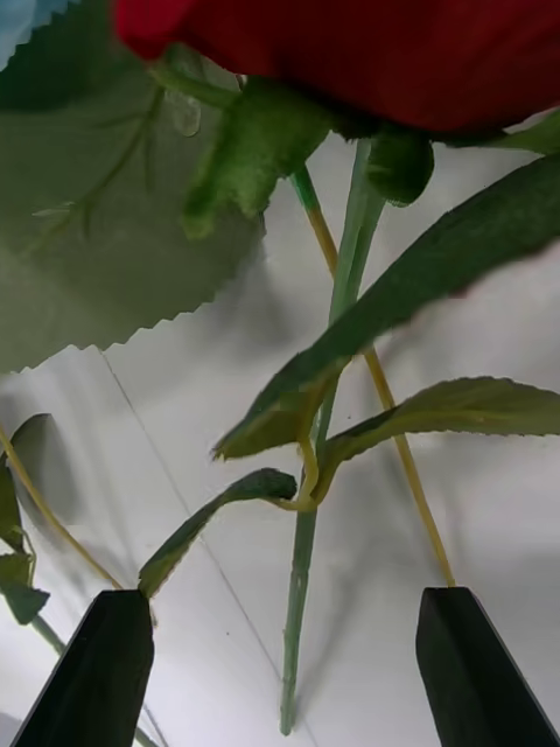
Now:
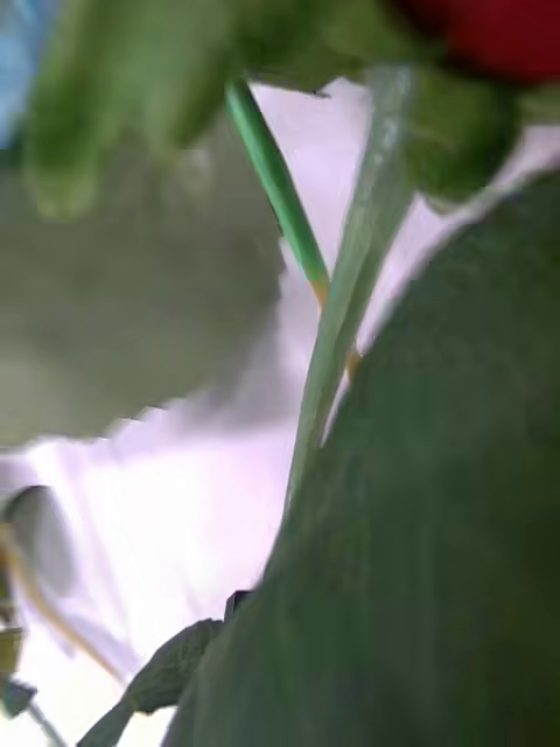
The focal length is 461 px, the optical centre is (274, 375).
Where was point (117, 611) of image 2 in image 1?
[118, 530]
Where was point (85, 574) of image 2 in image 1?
[88, 498]
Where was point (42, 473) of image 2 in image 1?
[43, 402]
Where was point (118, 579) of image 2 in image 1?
[118, 498]
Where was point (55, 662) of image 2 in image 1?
[65, 591]
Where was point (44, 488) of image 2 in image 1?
[46, 417]
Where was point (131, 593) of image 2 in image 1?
[130, 510]
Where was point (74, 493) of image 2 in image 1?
[73, 417]
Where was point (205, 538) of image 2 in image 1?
[194, 444]
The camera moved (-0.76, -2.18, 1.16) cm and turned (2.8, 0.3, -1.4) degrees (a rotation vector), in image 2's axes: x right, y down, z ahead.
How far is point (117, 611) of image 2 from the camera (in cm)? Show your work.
Match in image 1: (118, 530)
Lens distortion: small
Corrected for the turn = (118, 530) rotated by (-2.8, -0.3, 1.4) degrees = (108, 552)
Disparity in y = 552 − 611 = -59 px
Pixels from centre = 552 − 375 = 177 px
Depth = (focal length × move down − pixels from centre × move ahead) / disparity = (461 × (-2.18) − 177 × 1.16) / (-59) = (-1004.98 − 205.32) / (-59) = -1210.3 / (-59) = 20.5 cm
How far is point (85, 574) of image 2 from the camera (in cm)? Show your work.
Match in image 1: (88, 498)
Lens distortion: small
Corrected for the turn = (88, 498) rotated by (-2.8, -0.3, 1.4) degrees = (79, 518)
Disparity in y = 518 − 574 = -56 px
Pixels from centre = 518 − 375 = 143 px
Depth = (focal length × move down − pixels from centre × move ahead) / disparity = (461 × (-2.18) − 143 × 1.16) / (-56) = (-1004.98 − 165.88) / (-56) = -1170.86 / (-56) = 20.9 cm
